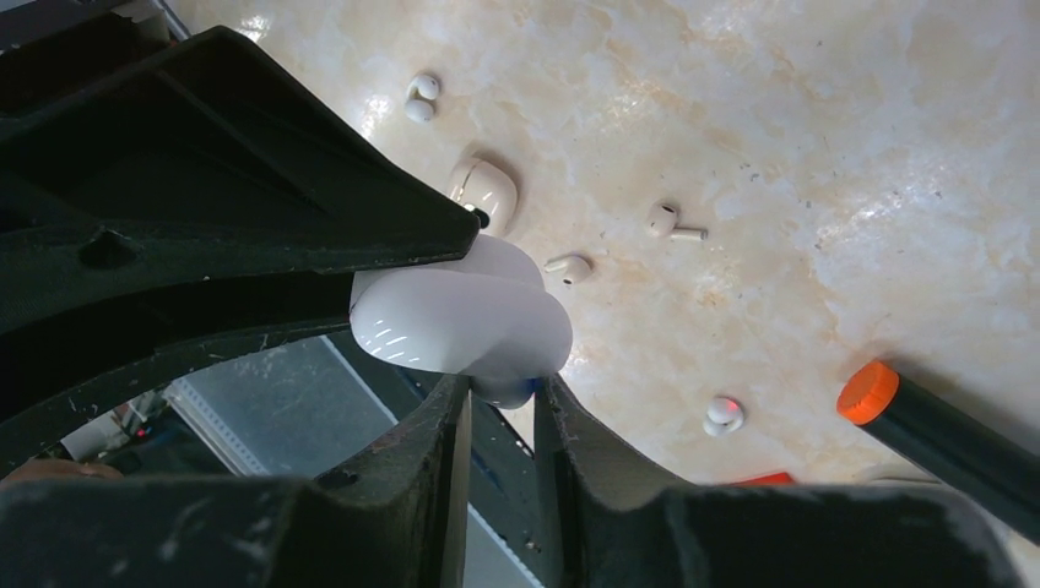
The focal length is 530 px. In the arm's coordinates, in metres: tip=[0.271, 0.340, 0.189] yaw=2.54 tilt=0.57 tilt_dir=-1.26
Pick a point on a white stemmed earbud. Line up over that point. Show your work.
White stemmed earbud: pixel (662, 219)
Spot straight below the gripper: (659, 189)
Offset right in the picture ≈ 0.006 m
Offset up in the picture ≈ -0.013 m
Picture right, in the arm's axes = (cos(yaw), sin(yaw)) = (cos(2.54), sin(2.54)) = (-0.824, 0.566)
Picture up, in the arm's axes = (-sin(yaw), cos(yaw)) = (-0.566, -0.824)
Move = offset right · picture right + offset up · picture up = 0.006 · (-0.824, 0.566) + (-0.013) · (-0.566, -0.824) = (0.002, 0.014) m
Target = tip + move = (0.271, 0.340) + (0.002, 0.014) = (0.273, 0.354) m
Length of the move = √(0.002² + 0.014²) = 0.014 m
Lined up to begin with (within 0.02 m)? 0.014 < 0.02, so yes
